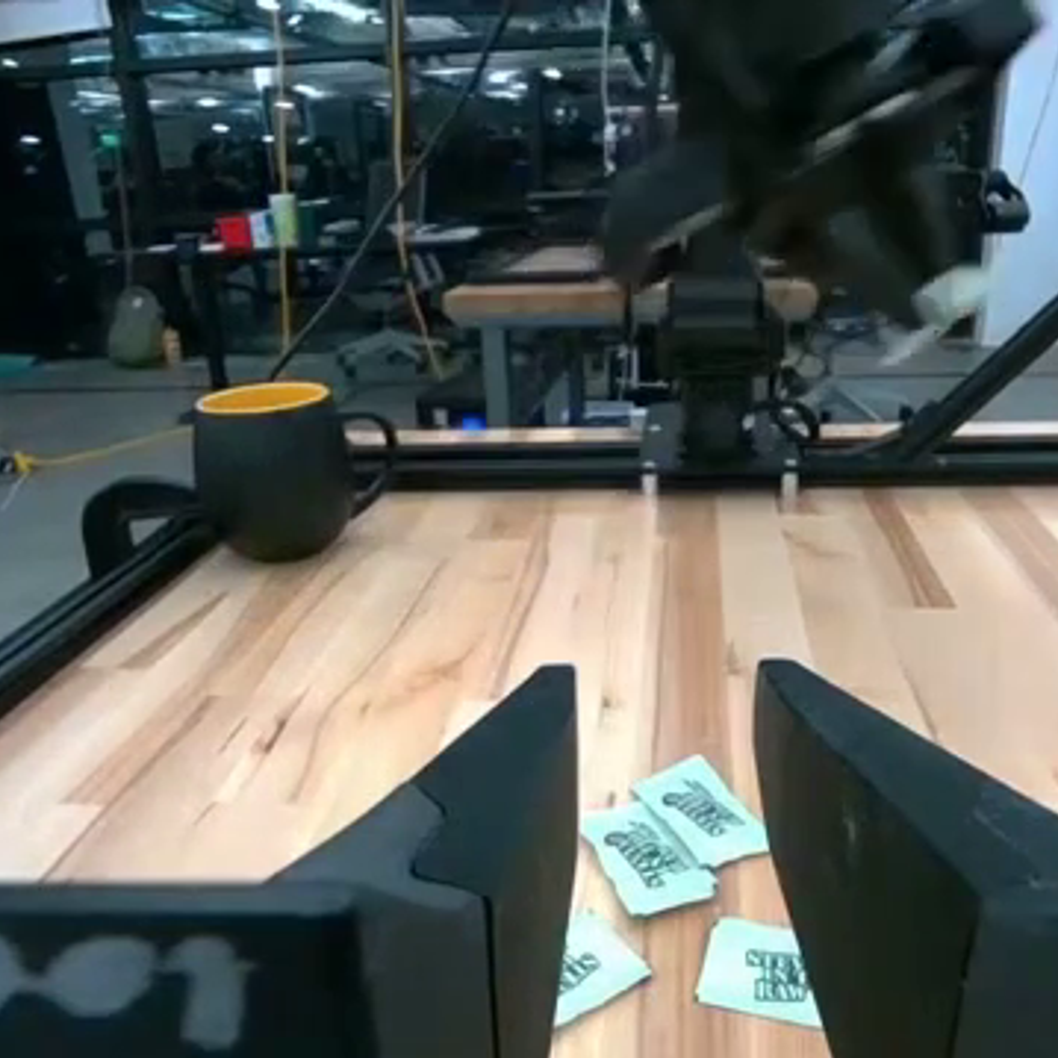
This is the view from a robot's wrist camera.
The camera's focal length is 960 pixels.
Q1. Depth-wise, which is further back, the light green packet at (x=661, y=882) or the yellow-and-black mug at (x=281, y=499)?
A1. the yellow-and-black mug

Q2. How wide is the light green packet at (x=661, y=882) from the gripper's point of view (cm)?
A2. about 3.1 cm

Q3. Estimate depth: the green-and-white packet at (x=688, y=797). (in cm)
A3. about 38.6 cm

